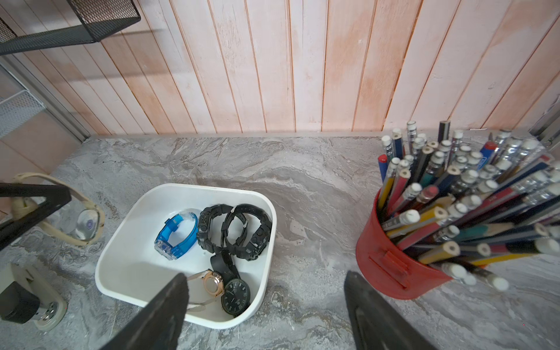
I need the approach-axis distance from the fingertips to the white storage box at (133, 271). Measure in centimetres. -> 14.3
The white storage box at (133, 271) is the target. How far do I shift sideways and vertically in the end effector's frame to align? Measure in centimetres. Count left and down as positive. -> (+21.1, +17.5)
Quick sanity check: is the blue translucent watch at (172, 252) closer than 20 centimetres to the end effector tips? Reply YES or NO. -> NO
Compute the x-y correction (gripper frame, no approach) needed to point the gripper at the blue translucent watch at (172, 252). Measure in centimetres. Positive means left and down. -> (+15.4, +15.4)
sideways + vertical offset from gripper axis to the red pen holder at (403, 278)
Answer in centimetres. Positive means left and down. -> (-13.6, +9.0)
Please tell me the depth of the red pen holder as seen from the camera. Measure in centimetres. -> 19.8
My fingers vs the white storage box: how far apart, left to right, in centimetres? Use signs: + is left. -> +21.1
